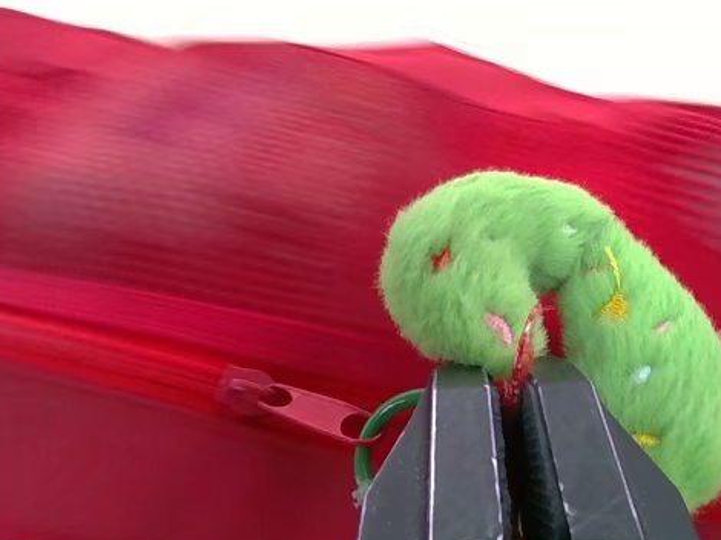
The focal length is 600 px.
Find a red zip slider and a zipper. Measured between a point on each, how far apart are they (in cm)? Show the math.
Red zip slider: pixel (250, 391), depth ≈ 11.2 cm
Zipper: pixel (161, 372), depth ≈ 11.7 cm
Gap in the image plane ≈ 2.0 cm
Depth gap = 11.7 - 11.2 = 0.5 cm
Total distance = sqrt(gap in the image plane^2 + depth gap^2) = sqrt(2.0^2 + 0.5^2) = 2.1 cm
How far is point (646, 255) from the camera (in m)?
0.108
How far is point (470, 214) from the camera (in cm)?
9.6
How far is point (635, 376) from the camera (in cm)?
9.7
